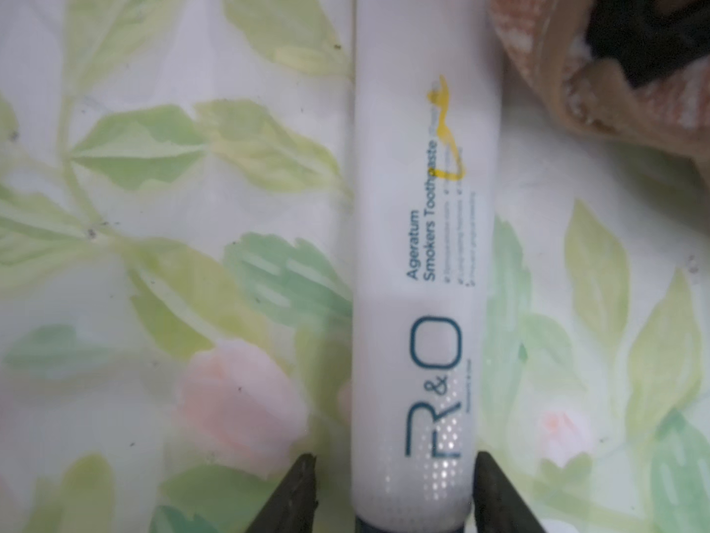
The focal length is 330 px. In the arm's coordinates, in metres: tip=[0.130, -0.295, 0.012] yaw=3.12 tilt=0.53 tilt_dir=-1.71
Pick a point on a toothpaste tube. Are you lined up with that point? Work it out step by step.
Toothpaste tube: at (420, 246)
Spot straight below the gripper: (402, 477)
Offset right in the image ≈ 0.004 m
Offset up in the image ≈ 0.060 m
Image right, in the arm's axes = (cos(yaw), sin(yaw)) = (cos(3.12), sin(3.12)) = (-1.000, 0.022)
Image up, in the arm's axes = (-sin(yaw), cos(yaw)) = (-0.022, -1.000)
Move = offset right × image right + offset up × image up = 0.004 × (-1.000, 0.022) + 0.060 × (-0.022, -1.000) = (-0.005, -0.060) m
Target = tip + move = (0.130, -0.295) + (-0.005, -0.060) = (0.125, -0.355) m
Length of the move = √((-0.005)² + (-0.060)²) = 0.060 m
Lined up (within 0.02 m)? 0.060 ≥ 0.02, so no
